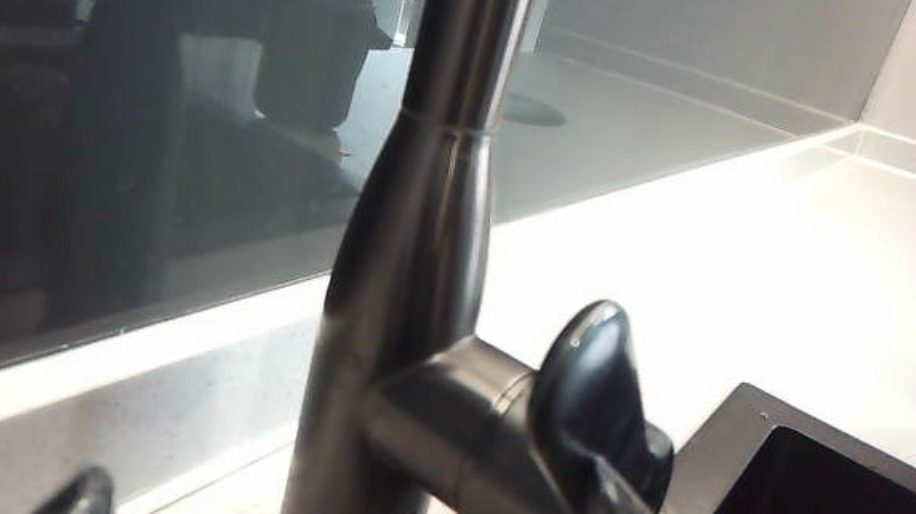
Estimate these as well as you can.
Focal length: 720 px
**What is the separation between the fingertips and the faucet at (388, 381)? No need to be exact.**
8 cm

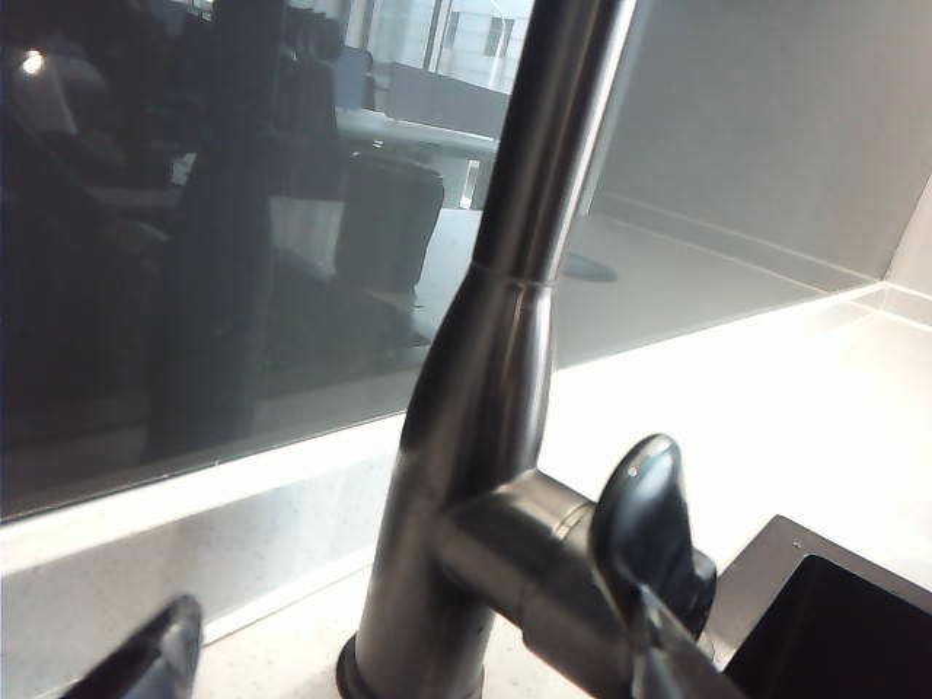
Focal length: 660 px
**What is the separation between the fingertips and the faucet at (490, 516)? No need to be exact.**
8 cm

